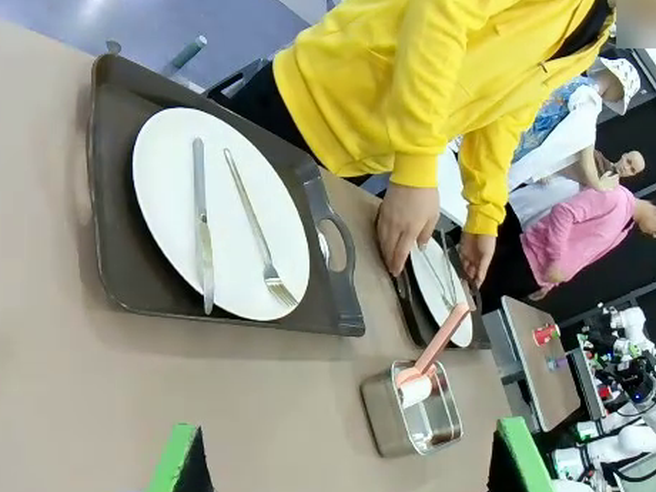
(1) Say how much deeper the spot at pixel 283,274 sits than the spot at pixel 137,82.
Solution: 78 mm
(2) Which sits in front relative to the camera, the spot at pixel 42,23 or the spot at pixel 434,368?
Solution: the spot at pixel 434,368
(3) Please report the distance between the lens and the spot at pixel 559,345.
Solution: 2649 mm
